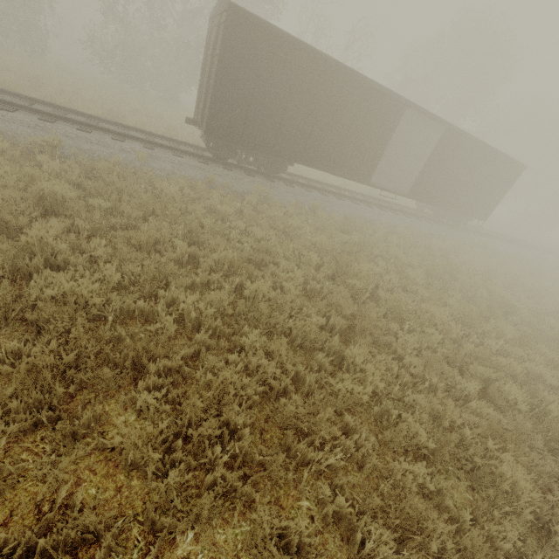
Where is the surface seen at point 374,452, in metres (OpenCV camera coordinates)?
(1.25, 2.28, 3.68)

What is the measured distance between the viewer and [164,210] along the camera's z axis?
7.56 m

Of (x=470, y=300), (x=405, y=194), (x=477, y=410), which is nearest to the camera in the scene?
(x=477, y=410)

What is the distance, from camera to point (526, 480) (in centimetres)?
379

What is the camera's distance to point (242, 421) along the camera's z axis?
3.41m

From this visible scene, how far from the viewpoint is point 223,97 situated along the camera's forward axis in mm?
9492

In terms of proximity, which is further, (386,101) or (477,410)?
(386,101)

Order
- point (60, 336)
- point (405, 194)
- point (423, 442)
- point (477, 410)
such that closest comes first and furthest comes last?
1. point (60, 336)
2. point (423, 442)
3. point (477, 410)
4. point (405, 194)

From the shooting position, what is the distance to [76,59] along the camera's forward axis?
95.9ft

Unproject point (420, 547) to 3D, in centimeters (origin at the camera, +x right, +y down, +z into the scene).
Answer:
(154, 292, 305)

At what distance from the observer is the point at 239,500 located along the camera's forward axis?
117 inches

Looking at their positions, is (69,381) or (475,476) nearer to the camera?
(69,381)

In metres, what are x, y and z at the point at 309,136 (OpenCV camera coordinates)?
(1.21, -5.75, 11.25)

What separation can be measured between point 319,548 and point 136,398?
8.14 feet

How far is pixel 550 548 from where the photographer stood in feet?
11.5

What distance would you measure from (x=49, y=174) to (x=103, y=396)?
6023 mm

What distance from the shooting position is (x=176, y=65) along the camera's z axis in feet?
78.8

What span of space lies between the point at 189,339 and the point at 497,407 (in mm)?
6002

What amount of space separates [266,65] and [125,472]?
445 inches

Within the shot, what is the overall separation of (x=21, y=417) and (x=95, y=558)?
4.88ft

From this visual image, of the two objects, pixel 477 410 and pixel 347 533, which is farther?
pixel 477 410

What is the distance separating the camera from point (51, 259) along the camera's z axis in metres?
4.63
